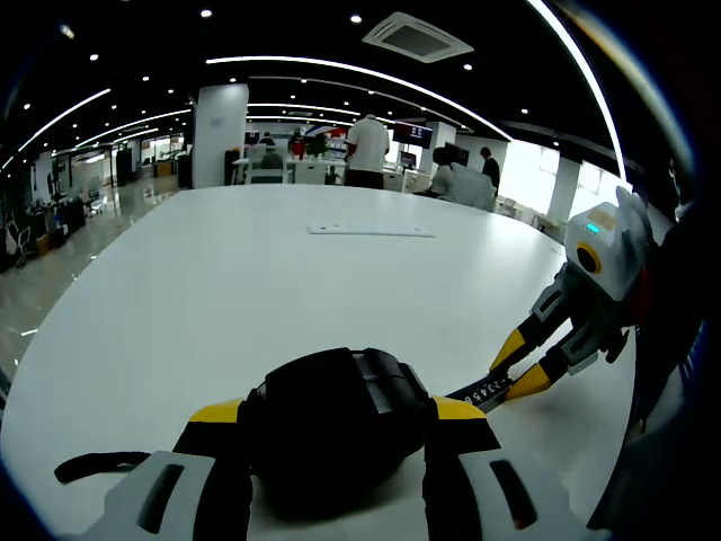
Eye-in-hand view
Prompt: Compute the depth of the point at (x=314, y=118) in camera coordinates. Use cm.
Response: The camera is 529.6 centimetres from the point at (x=314, y=118).

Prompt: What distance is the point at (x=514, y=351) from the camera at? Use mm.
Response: Somewhere near 177 millimetres.

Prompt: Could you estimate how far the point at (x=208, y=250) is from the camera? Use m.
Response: Estimated at 0.331 metres.

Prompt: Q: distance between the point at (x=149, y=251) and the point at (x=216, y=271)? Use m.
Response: My estimate is 0.184 metres.

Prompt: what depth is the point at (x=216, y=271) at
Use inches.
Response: The point at (x=216, y=271) sits about 11.2 inches away.

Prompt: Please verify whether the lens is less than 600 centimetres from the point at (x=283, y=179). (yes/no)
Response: yes

